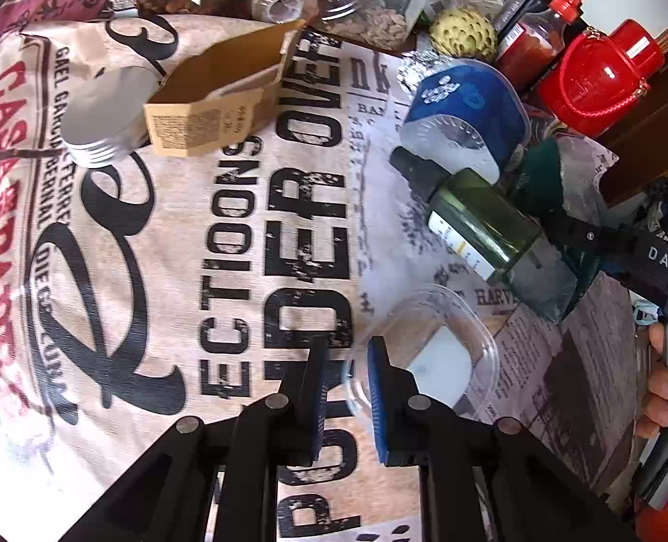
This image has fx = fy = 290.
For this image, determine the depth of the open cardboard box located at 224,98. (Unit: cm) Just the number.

10.9

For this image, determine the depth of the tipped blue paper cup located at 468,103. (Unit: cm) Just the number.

11.6

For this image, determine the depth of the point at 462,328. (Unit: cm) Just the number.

14.5

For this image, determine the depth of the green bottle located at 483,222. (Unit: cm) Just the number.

11.9

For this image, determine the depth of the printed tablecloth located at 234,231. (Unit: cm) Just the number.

13.0

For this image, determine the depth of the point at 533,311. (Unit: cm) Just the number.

15.7

